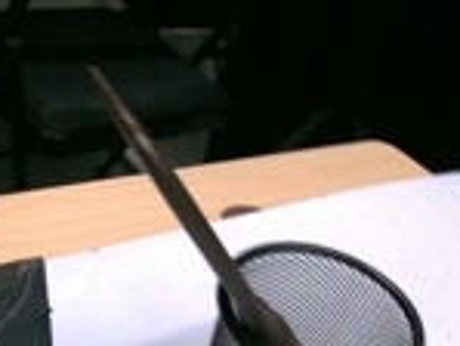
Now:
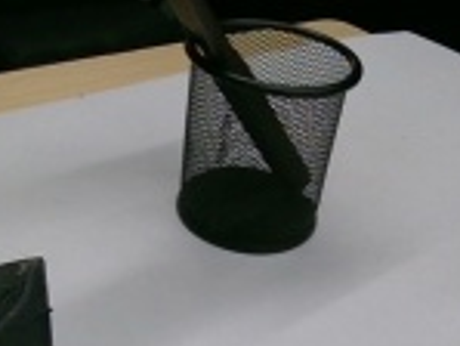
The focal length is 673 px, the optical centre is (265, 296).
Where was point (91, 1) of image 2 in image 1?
[130, 56]
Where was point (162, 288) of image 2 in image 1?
out of view
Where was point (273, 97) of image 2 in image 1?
out of view
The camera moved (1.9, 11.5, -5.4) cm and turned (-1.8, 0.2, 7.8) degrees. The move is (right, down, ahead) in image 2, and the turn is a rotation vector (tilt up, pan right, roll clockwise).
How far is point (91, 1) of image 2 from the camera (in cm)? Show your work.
Same point in image 1: (130, 56)
Lens distortion: small
Corrected for the turn = (130, 56) rotated by (1.8, -0.2, -7.8) degrees = (93, 53)
Parallax in y = 53 - 1 = 52 px
Pixels from centre = 53 - 296 = -243 px
Depth = (focal length * move down - pixels from centre * move ahead) / parallax = (673 * 11.5 - (-243) * (-5.4)) / 52 = (7739.5 - 1312.2) / 52 = 6427.3 / 52 = 123.6 cm
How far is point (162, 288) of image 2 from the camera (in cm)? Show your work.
Same point in image 1: out of view, so can't triangulate
Depth: about 34.1 cm
